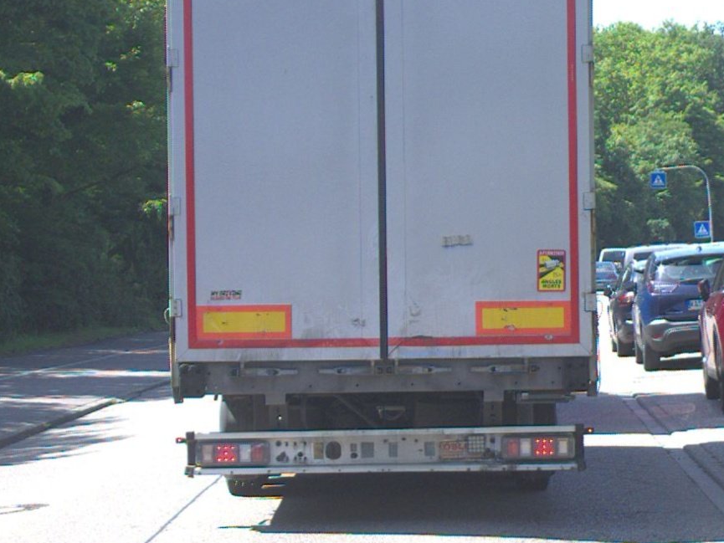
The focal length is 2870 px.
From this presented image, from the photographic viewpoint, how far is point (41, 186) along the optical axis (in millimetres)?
58725

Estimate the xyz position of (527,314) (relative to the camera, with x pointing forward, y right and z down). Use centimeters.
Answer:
(1656, 96, 24)

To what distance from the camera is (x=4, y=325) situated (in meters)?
54.6

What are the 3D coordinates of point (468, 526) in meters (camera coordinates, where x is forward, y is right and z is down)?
(17.26, 0.64, 1.53)

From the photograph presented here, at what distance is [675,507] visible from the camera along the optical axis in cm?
1849

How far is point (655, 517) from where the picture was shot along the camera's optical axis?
1799 cm

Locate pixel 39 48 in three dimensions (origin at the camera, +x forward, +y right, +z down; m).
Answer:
(51.14, -5.71, -3.92)

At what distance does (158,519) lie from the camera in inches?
730

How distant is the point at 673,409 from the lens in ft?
97.4

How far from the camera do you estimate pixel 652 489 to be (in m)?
19.9

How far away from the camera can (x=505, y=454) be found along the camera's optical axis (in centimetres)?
1691

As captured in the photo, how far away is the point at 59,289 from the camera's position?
212ft
